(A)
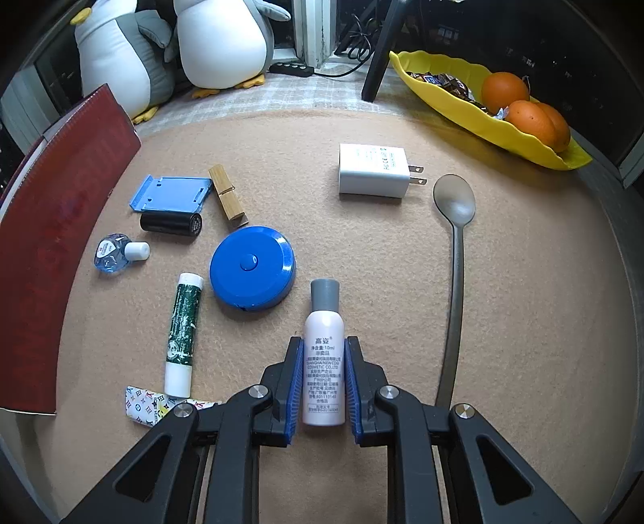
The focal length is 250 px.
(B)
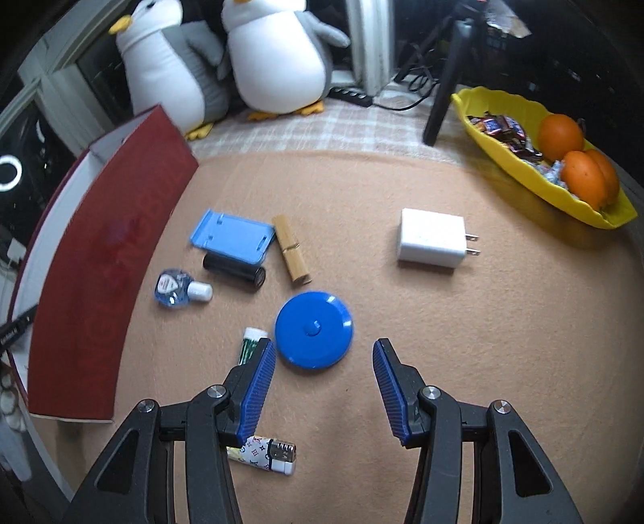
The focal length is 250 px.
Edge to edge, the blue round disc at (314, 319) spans 50 millimetres.
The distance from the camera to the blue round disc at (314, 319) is 153 millimetres.
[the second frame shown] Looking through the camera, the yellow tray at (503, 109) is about 204 millimetres away.
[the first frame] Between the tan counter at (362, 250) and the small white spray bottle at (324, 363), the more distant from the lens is the tan counter.
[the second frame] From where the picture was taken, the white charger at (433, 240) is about 153 millimetres away.
